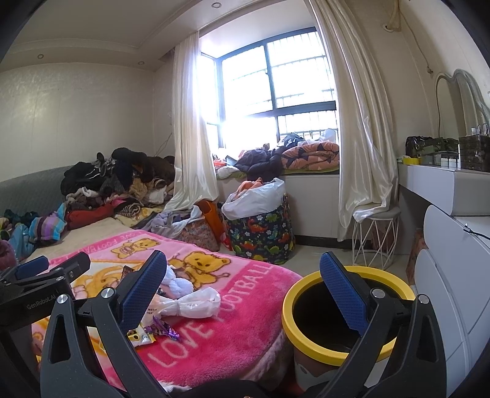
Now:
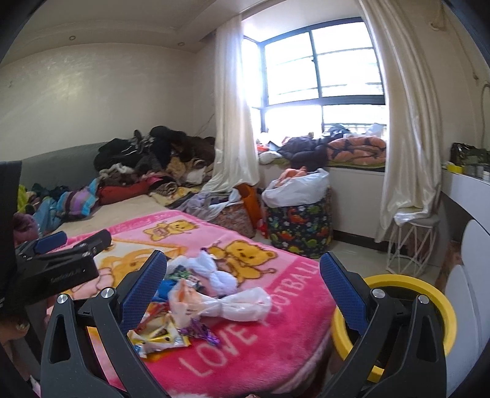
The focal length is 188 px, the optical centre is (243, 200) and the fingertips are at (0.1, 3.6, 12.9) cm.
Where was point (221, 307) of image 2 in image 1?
[178, 306]
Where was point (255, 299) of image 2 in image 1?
[207, 298]
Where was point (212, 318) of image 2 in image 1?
[172, 317]
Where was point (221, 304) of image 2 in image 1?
[178, 304]
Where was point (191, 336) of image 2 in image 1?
[155, 334]
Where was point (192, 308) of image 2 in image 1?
[152, 307]
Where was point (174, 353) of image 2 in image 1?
[143, 349]
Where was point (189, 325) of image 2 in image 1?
[152, 323]
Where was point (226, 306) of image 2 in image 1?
[182, 305]
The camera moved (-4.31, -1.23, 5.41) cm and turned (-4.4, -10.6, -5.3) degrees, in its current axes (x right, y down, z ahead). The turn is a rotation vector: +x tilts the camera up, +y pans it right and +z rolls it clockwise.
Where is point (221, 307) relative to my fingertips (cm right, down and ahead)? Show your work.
Same point in image 1: (178, 306)
Lens distortion: too large to triangulate
Estimated depth ≈ 26.8 cm
Right of the camera ≈ -3.6 cm
Down from the camera ≈ 17.4 cm
Offset = (right, down, depth) − fingertips = (-3.6, 17.4, 26.8) − (0.1, 3.6, 12.9) = (-3.7, 13.8, 13.9) cm
Between the fingers? no
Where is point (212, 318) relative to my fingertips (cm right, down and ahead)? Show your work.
Same point in image 1: (172, 317)
Lens distortion: too large to triangulate
Estimated depth ≈ 28.3 cm
Right of the camera ≈ -5.6 cm
Down from the camera ≈ 20.9 cm
Offset = (right, down, depth) − fingertips = (-5.6, 20.9, 28.3) − (0.1, 3.6, 12.9) = (-5.7, 17.3, 15.4) cm
Between the fingers? no
